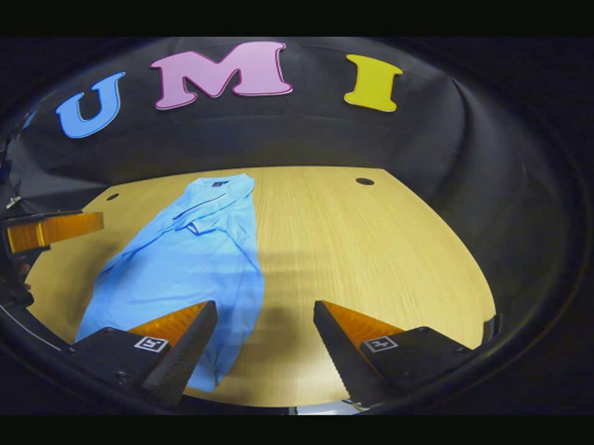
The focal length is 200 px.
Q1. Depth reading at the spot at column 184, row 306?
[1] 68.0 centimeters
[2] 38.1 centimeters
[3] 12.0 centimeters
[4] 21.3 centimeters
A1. 4

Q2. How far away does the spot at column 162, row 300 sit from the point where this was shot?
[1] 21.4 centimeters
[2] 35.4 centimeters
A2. 1

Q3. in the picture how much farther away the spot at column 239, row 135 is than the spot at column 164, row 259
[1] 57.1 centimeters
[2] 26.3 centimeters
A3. 2

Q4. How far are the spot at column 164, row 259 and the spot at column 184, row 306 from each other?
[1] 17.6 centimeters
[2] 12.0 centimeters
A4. 2

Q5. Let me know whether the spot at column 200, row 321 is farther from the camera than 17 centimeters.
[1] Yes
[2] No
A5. 2

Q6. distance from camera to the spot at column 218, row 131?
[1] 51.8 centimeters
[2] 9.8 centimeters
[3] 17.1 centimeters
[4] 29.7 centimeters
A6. 1

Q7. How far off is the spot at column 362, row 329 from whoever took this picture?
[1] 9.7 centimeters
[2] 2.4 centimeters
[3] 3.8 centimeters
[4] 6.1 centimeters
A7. 1

